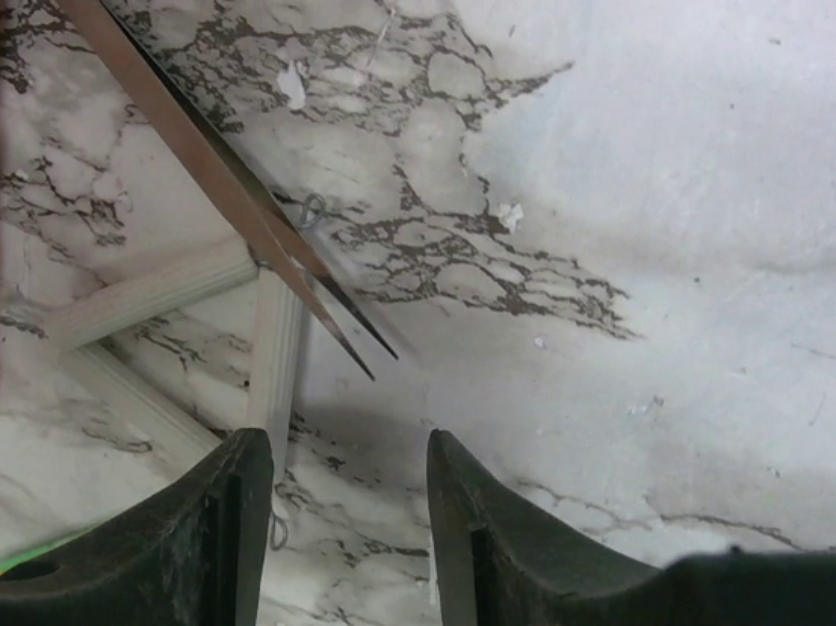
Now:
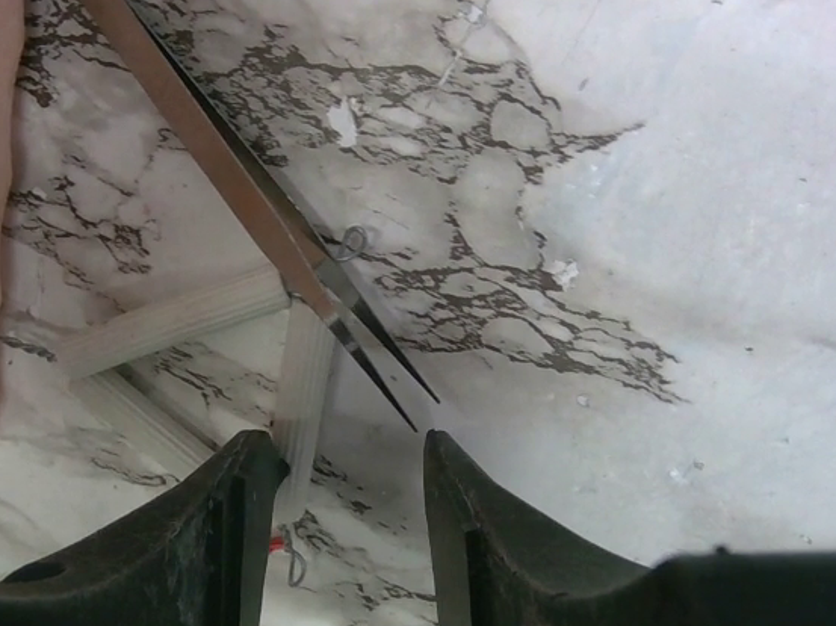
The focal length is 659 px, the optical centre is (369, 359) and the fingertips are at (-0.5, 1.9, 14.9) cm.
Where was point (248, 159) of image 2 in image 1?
[207, 130]
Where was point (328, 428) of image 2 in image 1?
[301, 387]
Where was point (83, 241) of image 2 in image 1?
[64, 217]
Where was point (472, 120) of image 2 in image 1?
[411, 73]
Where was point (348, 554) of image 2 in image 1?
[327, 510]
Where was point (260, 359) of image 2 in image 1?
[232, 320]
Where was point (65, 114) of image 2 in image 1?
[41, 98]
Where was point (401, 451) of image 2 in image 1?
[369, 403]
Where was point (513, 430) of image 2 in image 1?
[474, 377]
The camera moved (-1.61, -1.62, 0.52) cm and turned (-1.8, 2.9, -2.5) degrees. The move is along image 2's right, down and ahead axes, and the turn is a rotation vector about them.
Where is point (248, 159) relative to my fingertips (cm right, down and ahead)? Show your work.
In image 1: (207, 130)
Lens distortion: small
Corrected for the turn = (207, 130) rotated by (1.8, -2.9, 2.5) degrees = (180, 95)
Disparity in x = 180 − 248 = -68 px
Pixels from centre = 180 − 369 = -189 px
Depth = (focal length × move right − pixels from centre × move ahead) / disparity = (659 × (-1.61) − (-189) × 0.52) / (-68) = (-1060.99 − (-98.28)) / (-68) = -962.71 / (-68) = 14.2 cm
Right of the camera = (x − centre x) × depth / focal length = (248 − 369) × 14.2 / 659 = -2.6 cm
Down from the camera = (y − centre y) × depth / focal length = (159 − 359) × 14.2 / 659 = -4.3 cm
Offset = (right, down, depth) − fingertips = (-2.6, -4.3, 14.2) − (-0.5, 1.9, 14.9) = (-2.1, -6.2, -0.7) cm
Between the fingers? no
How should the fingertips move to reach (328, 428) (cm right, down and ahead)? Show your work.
In image 1: (301, 387)
Lens distortion: small
Corrected for the turn = (301, 387) rotated by (1.8, -2.9, 2.5) degrees = (266, 363)
Disparity in y = 363 − 428 = -65 px
Pixels from centre = 363 − 359 = 4 px
Depth = (focal length × move down − pixels from centre × move ahead) / disparity = (659 × (-1.62) − 4 × 0.52) / (-65) = (-1067.58 − 2.08) / (-65) = -1069.66 / (-65) = 16.5 cm
Right of the camera = (x − centre x) × depth / focal length = (328 − 369) × 16.5 / 659 = -1.0 cm
Down from the camera = (y − centre y) × depth / focal length = (428 − 359) × 16.5 / 659 = 1.7 cm
Offset = (right, down, depth) − fingertips = (-1.0, 1.7, 16.5) − (-0.5, 1.9, 14.9) = (-0.5, -0.2, 1.6) cm
Between the fingers? maybe
